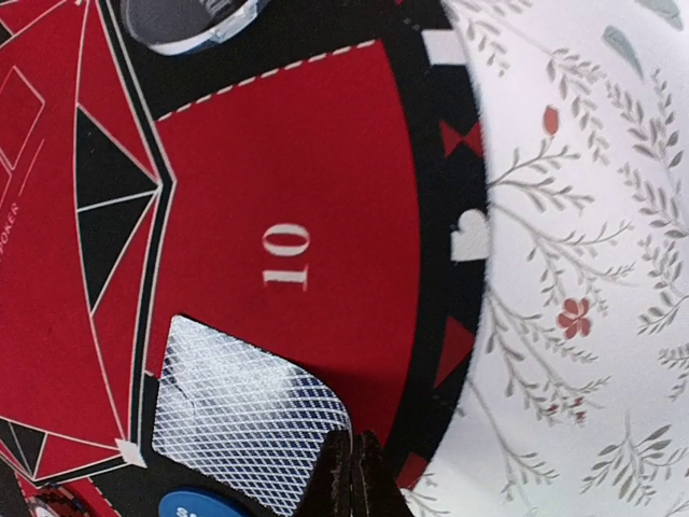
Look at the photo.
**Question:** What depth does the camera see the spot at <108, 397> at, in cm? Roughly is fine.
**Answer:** Approximately 12 cm.

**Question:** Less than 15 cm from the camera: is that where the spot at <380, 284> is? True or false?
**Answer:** true

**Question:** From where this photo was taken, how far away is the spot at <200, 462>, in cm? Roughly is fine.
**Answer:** The depth is 12 cm.

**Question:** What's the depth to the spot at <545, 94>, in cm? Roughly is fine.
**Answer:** Depth: 10 cm.

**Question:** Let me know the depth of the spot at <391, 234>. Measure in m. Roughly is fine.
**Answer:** Estimated at 0.10 m.

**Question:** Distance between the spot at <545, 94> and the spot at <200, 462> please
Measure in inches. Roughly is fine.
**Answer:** That's roughly 7 in.

